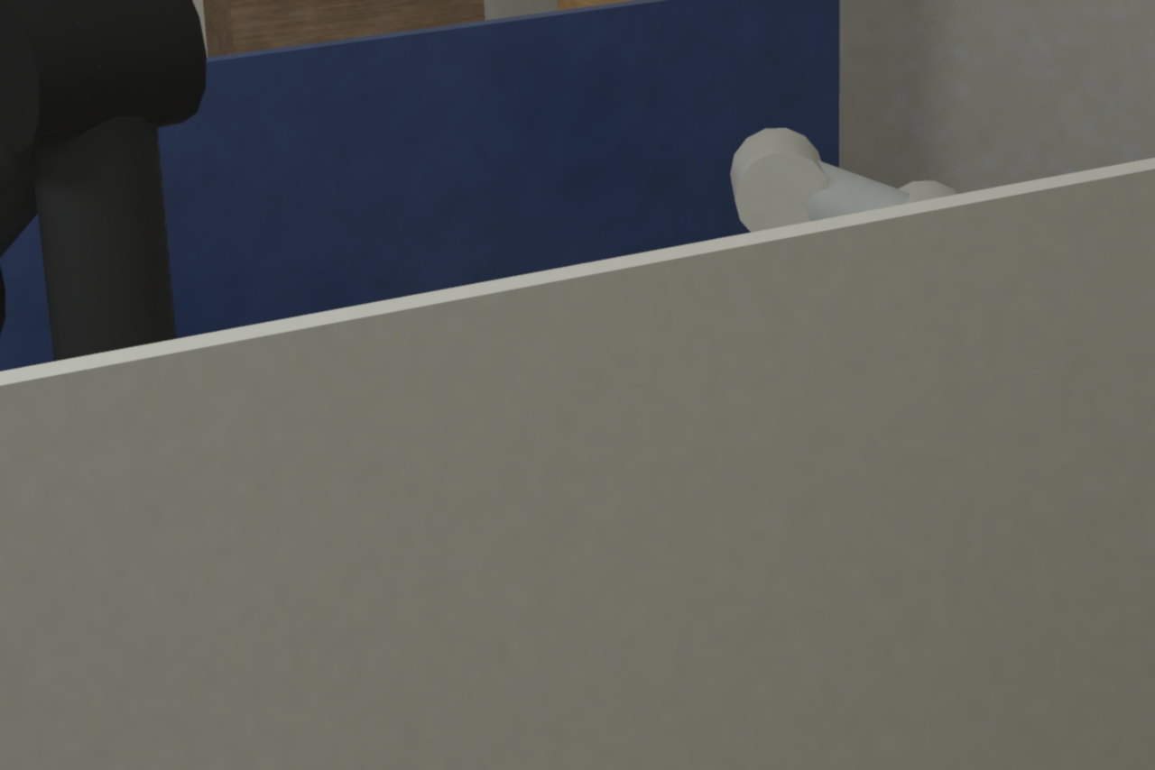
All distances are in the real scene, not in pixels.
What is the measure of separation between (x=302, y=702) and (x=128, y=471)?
0.548 feet

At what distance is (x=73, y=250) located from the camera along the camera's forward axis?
4.869 feet

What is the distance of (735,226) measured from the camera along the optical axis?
2547mm

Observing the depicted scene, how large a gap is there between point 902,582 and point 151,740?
462 millimetres

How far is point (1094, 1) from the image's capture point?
17.714 ft

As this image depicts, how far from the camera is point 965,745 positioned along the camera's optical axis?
147.9cm

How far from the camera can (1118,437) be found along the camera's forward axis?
4.807 feet

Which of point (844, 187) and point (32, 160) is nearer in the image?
point (32, 160)

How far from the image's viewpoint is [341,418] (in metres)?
1.210

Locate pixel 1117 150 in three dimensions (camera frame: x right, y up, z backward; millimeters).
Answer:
(1232, 536, -5458)

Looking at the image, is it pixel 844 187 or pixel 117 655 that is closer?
pixel 117 655

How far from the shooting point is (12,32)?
142.5 centimetres

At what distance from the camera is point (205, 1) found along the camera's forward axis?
4.513 m

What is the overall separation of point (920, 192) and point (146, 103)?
851 millimetres

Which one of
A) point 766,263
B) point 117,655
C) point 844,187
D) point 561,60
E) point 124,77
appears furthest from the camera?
point 561,60

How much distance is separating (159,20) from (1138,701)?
75.3 centimetres

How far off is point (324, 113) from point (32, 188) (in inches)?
31.00

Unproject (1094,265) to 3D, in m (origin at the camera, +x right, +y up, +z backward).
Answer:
(0.306, 0.071, -1.417)

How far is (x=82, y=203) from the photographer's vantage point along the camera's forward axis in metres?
1.473

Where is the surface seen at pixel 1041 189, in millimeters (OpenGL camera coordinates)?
(268, 113, -1382)

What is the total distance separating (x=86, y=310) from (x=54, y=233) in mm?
51

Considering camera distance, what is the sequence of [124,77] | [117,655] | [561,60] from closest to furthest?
1. [117,655]
2. [124,77]
3. [561,60]
